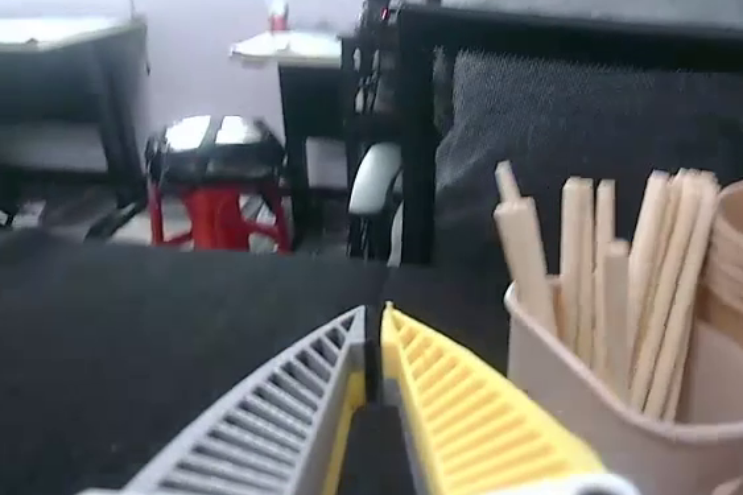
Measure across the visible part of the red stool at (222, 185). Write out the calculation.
True size ≈ 33.1 cm
Edge pixels: (149, 189), (279, 182)
Apparent size = sqrt((279 - 149)^2 + (189 - 182)^2) = 130 px
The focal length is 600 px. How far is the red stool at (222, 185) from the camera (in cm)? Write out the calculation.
Distance from the camera = focal length * true size / apparent size = 600 * 33.1 / 130 = 152.8 cm
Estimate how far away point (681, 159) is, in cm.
56.0
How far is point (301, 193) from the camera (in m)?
2.048
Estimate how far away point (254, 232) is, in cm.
184.2
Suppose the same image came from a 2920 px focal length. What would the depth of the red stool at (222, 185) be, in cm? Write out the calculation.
Distance from the camera = focal length * true size / apparent size = 2920 * 33.1 / 130 = 743.5 cm
